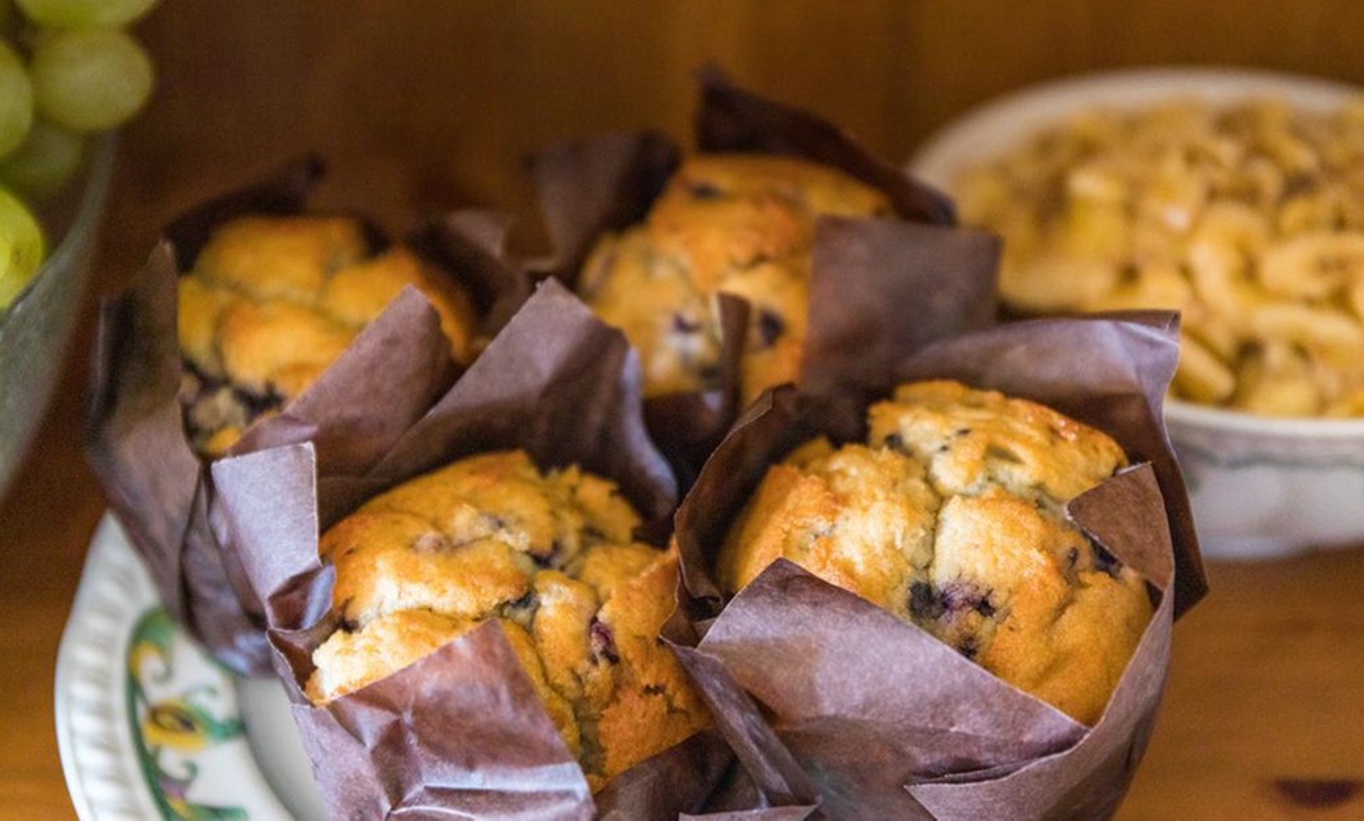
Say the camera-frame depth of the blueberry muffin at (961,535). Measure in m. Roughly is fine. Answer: 0.40 m.
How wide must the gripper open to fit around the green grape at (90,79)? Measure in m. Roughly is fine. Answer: 0.02 m.
